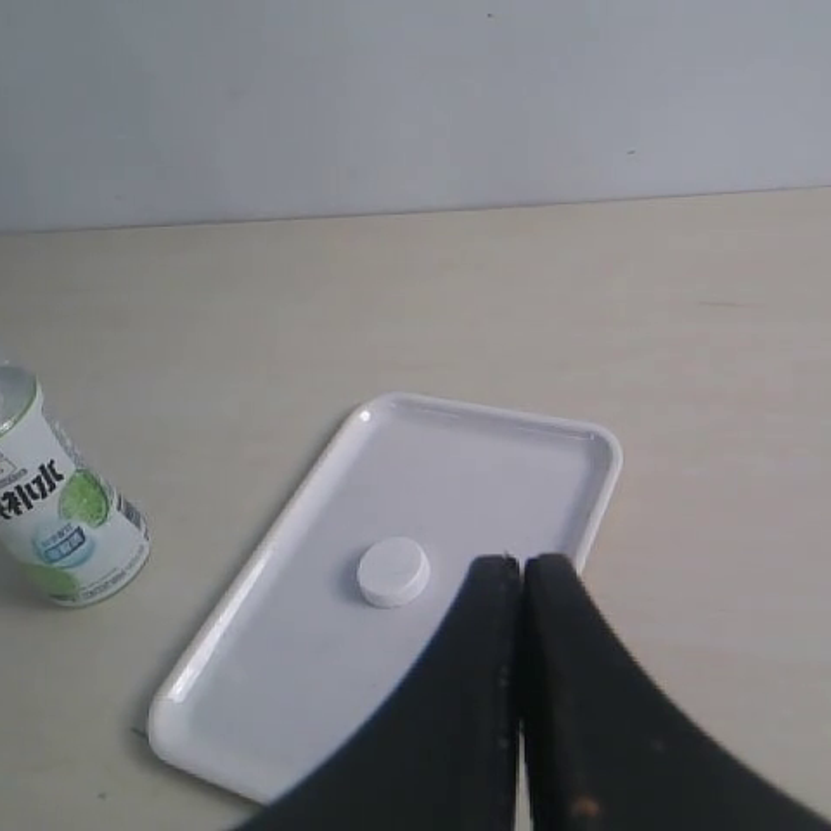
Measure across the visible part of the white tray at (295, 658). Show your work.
Real size: about 28.6 cm
Edge pixels: (150, 729), (560, 419)
Size in pixels = sqrt((560 - 150)^2 + (729 - 419)^2) = 514 px
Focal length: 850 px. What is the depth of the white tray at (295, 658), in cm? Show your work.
Depth = focal length * real size / size in pixels = 850 * 28.6 / 514 = 47.3 cm
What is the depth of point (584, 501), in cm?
50.5
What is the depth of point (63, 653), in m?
0.51
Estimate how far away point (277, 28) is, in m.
0.68
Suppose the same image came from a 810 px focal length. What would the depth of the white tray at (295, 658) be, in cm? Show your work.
Depth = focal length * real size / size in pixels = 810 * 28.6 / 514 = 45.1 cm
